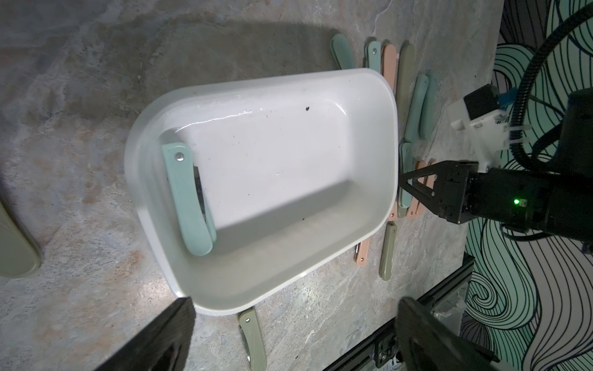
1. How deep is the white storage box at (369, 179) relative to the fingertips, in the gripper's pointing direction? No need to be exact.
Roughly 7 inches.
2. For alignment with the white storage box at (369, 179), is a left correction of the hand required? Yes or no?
no
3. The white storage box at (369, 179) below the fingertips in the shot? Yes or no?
No.
